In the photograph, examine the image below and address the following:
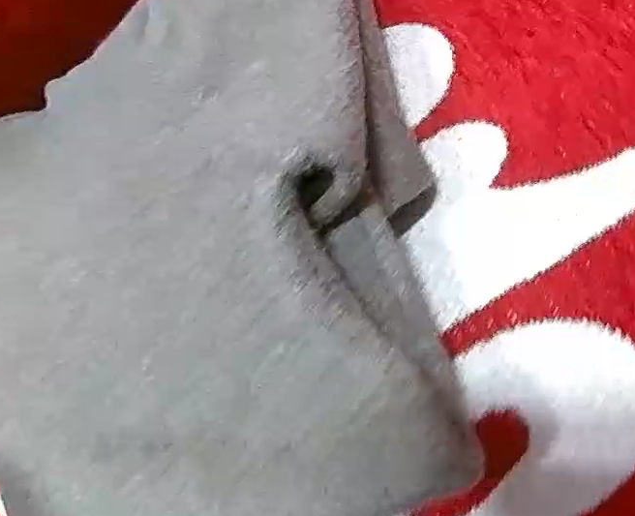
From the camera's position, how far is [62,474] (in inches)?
8.74

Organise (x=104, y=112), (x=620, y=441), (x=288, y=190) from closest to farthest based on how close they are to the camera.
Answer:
(x=620, y=441) < (x=288, y=190) < (x=104, y=112)

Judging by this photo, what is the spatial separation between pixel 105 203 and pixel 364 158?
0.129 m

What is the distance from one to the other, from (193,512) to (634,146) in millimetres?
188

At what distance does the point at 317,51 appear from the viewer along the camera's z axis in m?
0.217

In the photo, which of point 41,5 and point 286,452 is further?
point 41,5

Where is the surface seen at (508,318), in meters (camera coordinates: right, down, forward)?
(0.055, 0.017, 0.166)

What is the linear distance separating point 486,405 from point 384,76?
0.119 meters

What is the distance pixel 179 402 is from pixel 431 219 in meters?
0.105

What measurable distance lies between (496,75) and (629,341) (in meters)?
0.103

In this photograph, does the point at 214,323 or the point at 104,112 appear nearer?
the point at 214,323

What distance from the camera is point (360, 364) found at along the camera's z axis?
0.169 metres

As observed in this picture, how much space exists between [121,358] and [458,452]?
13.5 centimetres

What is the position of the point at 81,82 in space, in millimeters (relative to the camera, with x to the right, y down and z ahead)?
(-136, -105, 314)

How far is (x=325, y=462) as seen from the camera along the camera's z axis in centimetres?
16.8

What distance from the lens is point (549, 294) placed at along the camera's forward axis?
0.162 metres

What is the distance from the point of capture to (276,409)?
181mm

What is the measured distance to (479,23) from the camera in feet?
0.683

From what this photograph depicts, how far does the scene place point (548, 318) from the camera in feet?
0.525

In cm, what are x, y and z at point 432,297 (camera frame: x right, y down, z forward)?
(3.5, 1.2, 18.0)

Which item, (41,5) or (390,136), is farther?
(41,5)

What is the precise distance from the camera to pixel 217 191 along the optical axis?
21.9 cm

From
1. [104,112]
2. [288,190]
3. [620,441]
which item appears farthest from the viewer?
[104,112]
